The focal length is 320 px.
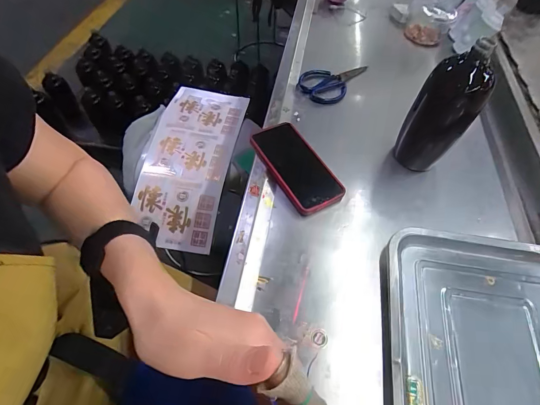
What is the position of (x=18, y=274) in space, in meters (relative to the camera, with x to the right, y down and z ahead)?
(-0.166, 0.048, 0.226)

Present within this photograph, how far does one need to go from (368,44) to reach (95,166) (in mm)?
887

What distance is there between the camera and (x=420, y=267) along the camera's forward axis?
1.373ft

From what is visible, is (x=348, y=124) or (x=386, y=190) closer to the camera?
(x=386, y=190)

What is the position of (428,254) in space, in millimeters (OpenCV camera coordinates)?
(216, 70, 425)

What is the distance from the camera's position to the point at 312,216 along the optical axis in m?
0.46

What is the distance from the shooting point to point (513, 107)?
62.3 centimetres

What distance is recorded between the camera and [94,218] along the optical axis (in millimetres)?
340

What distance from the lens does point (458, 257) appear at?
42.1cm

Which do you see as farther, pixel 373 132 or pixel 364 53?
pixel 373 132

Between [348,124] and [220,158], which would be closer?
[220,158]

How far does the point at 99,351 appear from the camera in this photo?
1.217ft

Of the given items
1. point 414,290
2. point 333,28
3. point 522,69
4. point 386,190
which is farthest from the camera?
point 333,28

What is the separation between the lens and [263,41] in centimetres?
181.1

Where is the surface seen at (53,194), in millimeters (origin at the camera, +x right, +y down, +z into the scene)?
(-209, -8, 327)

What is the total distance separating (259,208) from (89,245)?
225 millimetres

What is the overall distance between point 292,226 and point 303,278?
0.248ft

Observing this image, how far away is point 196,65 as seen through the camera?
1.33 m

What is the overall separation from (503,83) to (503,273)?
0.44 m

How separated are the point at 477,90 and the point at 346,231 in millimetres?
257

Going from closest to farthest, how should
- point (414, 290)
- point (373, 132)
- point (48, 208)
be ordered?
1. point (48, 208)
2. point (414, 290)
3. point (373, 132)

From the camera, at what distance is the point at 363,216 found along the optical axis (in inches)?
18.39

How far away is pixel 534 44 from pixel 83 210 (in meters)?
1.06
